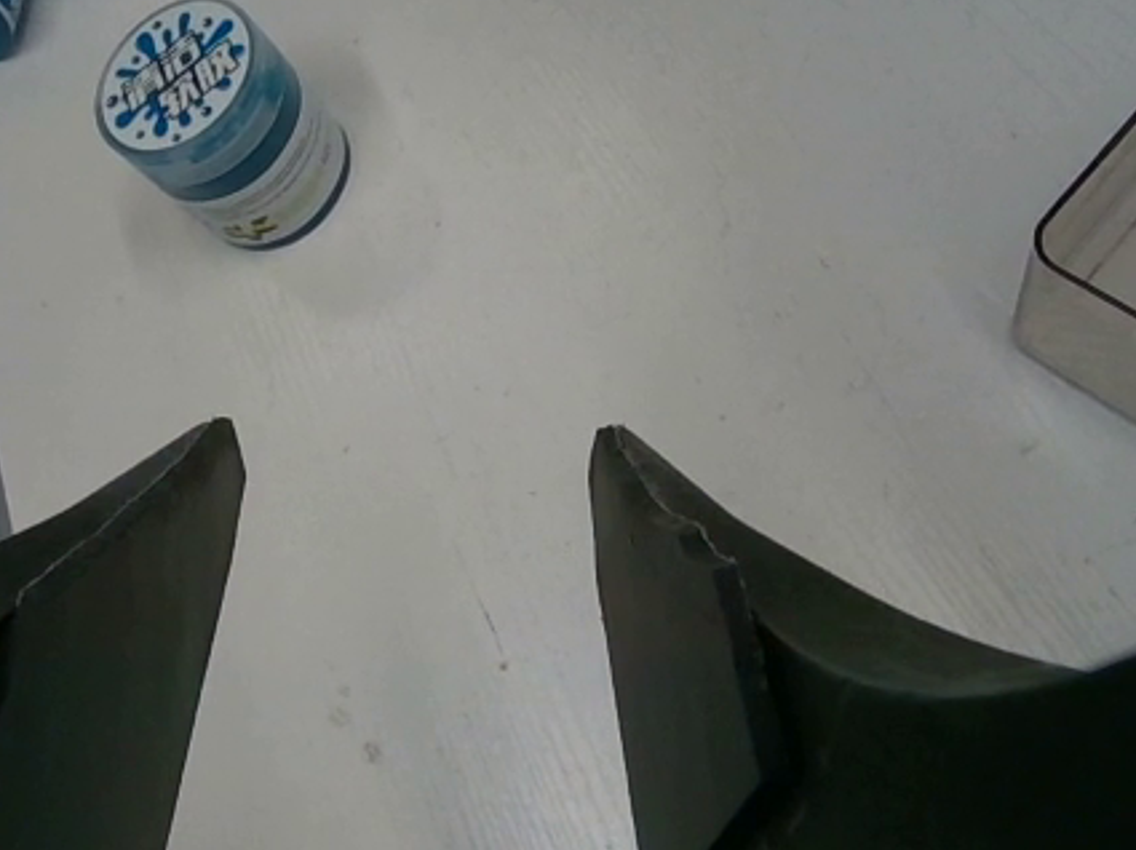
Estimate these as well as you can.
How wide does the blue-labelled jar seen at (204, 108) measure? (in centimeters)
5.9 centimeters.

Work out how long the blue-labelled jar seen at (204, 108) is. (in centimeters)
9.2 centimeters.

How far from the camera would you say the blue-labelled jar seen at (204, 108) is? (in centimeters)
34.0 centimeters.

